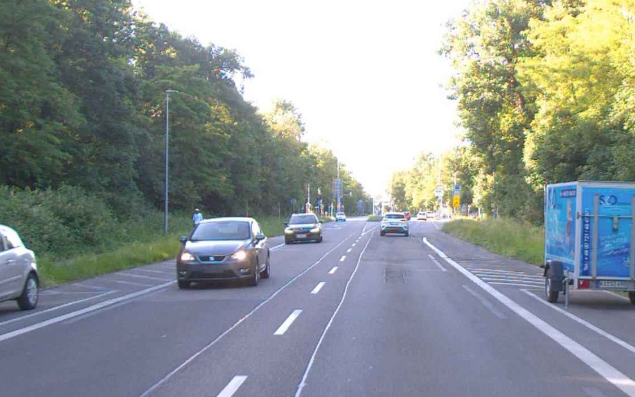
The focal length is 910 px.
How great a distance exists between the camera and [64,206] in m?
38.9

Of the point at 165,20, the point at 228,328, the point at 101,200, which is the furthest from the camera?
the point at 165,20

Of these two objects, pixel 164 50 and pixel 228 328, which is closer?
pixel 228 328

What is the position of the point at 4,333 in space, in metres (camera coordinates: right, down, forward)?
(-4.22, 1.75, 12.85)

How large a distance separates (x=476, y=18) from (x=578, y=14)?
14218 millimetres

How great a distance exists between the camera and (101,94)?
163 feet

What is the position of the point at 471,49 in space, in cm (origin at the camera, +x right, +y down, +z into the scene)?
(1157, -1069, 6782)

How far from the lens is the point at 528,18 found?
63121 millimetres

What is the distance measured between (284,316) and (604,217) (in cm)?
570

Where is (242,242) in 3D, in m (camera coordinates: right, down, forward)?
(-1.62, 0.92, 20.28)

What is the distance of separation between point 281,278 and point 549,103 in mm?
31992

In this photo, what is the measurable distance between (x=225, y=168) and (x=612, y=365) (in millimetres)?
63218

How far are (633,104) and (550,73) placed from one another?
1490 centimetres

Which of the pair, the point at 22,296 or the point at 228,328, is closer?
the point at 228,328

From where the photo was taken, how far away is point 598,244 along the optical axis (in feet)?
49.5

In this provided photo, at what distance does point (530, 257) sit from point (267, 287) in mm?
15034

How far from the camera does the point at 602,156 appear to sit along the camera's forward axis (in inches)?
1500

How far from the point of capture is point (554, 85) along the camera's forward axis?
4994 cm

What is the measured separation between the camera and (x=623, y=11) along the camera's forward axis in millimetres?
43104

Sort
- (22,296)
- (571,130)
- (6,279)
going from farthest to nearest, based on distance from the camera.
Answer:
(571,130) > (22,296) > (6,279)

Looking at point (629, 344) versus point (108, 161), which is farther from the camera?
point (108, 161)

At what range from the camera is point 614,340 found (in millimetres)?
10968

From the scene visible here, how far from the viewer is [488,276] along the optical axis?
73.1ft
